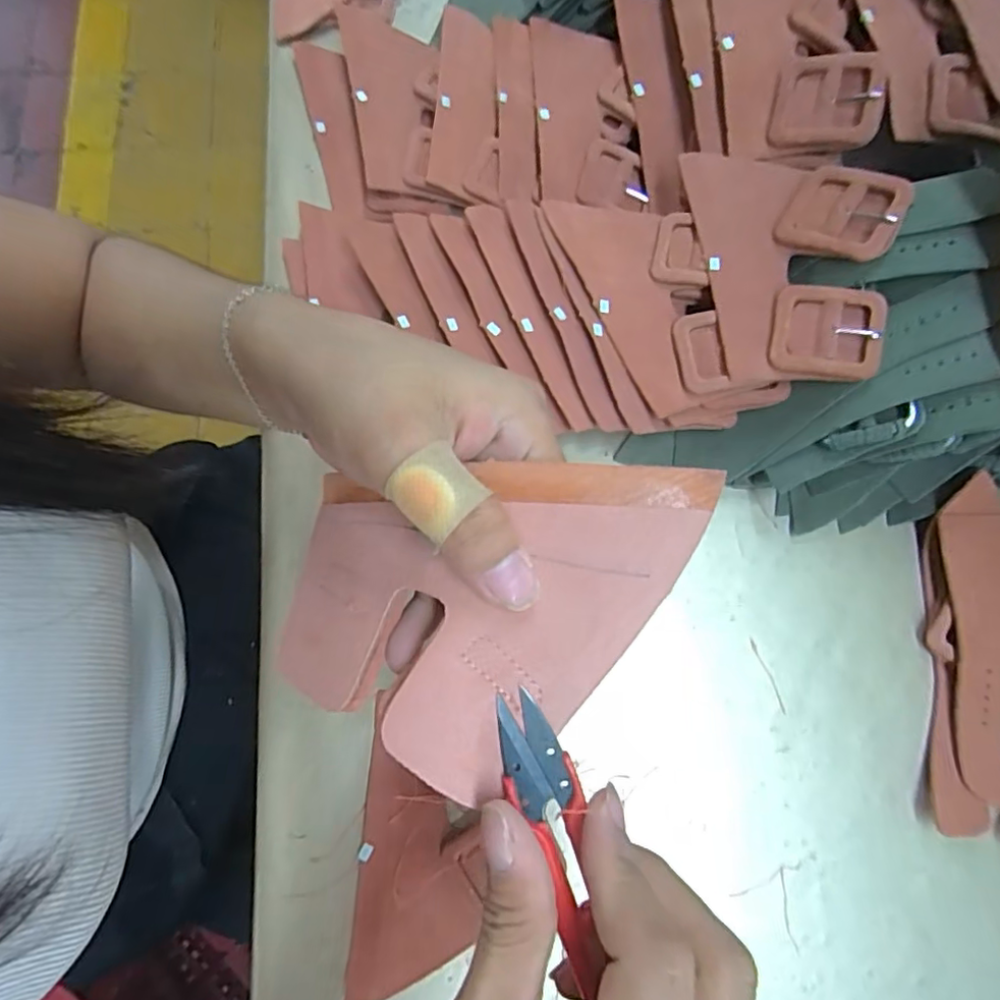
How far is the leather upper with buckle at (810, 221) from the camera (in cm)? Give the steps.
Endpoints: (684, 190), (911, 190)
Physical size ~ 12.1 cm
Apparent size = 911 - 684 = 227 px
Focal length ~ 600 px
Depth = focal length * physical size / apparent size = 600 * 12.1 / 227 = 32.0 cm
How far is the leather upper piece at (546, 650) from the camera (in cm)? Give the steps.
Endpoints: (295, 591), (671, 591)
Physical size ~ 11.5 cm
Apparent size = 671 - 295 = 376 px
Depth = focal length * physical size / apparent size = 600 * 11.5 / 376 = 18.4 cm
